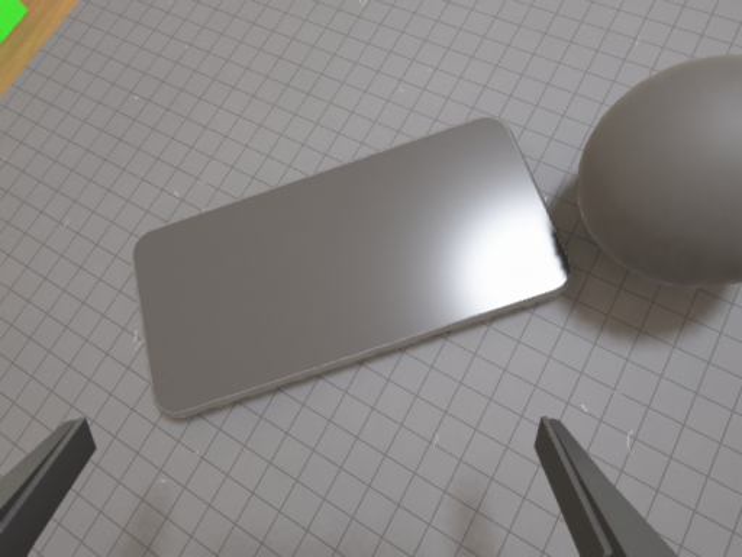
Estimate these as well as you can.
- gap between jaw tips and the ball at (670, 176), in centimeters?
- About 10.6 cm.
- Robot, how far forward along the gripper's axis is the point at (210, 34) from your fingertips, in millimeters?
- About 178 mm.
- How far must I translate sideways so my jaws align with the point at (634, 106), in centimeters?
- Right: 8.5 cm.
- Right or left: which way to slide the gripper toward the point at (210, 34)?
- Left.
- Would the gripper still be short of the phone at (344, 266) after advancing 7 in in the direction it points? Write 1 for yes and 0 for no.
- 0
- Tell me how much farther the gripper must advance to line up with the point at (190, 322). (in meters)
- About 0.073 m.
